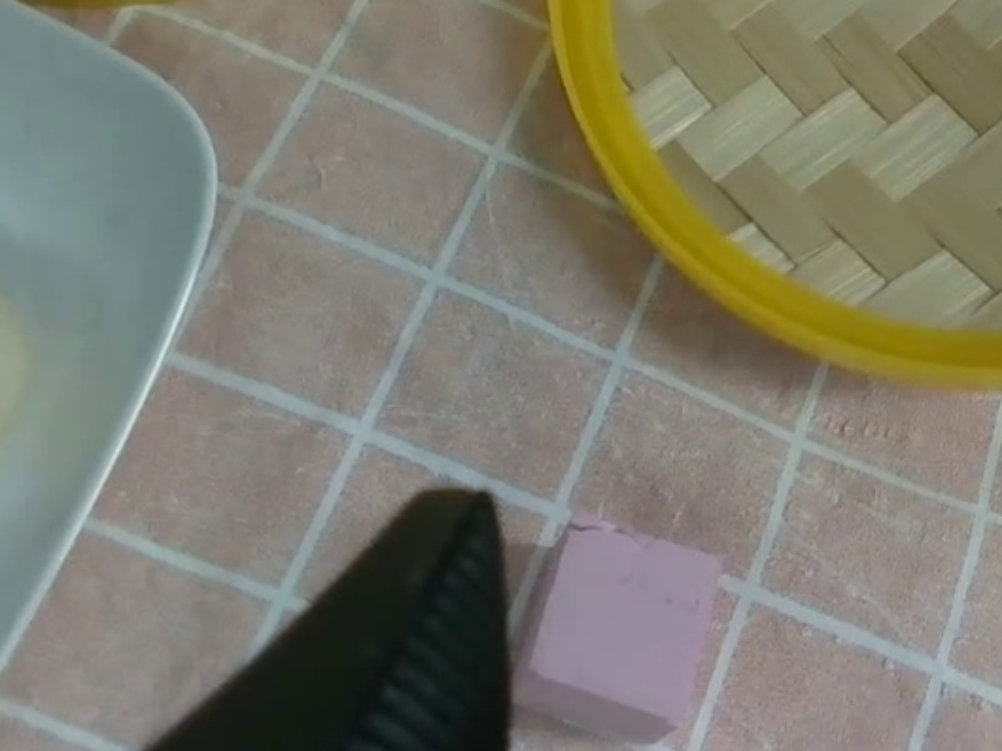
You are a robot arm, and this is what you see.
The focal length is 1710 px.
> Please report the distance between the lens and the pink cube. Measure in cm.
approximately 36.0 cm
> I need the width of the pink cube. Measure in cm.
approximately 3.7 cm
